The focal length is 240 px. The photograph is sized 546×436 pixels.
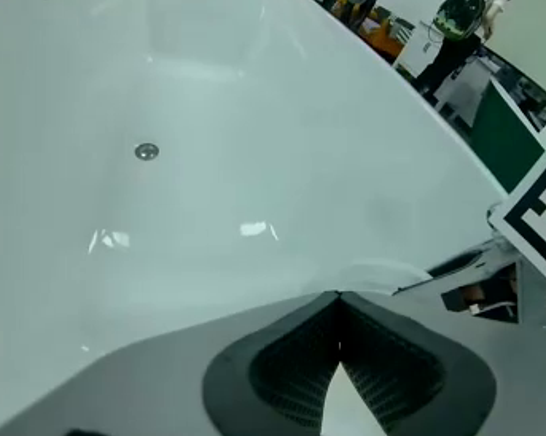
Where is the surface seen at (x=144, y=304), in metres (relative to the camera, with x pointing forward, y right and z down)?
(0.475, -0.259, 0.174)

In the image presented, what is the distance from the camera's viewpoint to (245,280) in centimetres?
55.5

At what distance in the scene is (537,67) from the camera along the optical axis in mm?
1227

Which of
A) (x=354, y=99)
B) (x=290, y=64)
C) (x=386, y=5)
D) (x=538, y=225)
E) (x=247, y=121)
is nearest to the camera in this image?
(x=538, y=225)

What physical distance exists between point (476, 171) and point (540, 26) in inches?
129.27

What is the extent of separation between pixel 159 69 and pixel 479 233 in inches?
45.26

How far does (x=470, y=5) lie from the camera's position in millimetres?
948

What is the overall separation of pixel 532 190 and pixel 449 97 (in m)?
2.766

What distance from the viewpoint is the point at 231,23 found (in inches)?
33.81

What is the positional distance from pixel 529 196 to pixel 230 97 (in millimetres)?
968

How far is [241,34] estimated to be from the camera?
0.896m

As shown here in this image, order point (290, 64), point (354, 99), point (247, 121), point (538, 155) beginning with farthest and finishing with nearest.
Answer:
point (538, 155), point (247, 121), point (290, 64), point (354, 99)

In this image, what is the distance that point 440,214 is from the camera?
0.873ft

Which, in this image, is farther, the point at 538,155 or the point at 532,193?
the point at 538,155

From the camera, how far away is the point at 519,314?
0.111 meters

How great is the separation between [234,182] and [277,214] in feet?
0.530

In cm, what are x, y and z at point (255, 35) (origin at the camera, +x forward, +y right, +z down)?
(89.4, -11.7, -78.5)

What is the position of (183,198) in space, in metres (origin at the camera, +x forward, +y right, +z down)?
(0.622, -0.227, -0.047)

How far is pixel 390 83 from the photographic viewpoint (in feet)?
1.047

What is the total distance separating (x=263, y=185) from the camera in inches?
26.77

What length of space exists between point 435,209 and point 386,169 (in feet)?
0.361

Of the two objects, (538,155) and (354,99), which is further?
(538,155)

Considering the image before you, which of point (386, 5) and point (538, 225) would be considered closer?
point (538, 225)
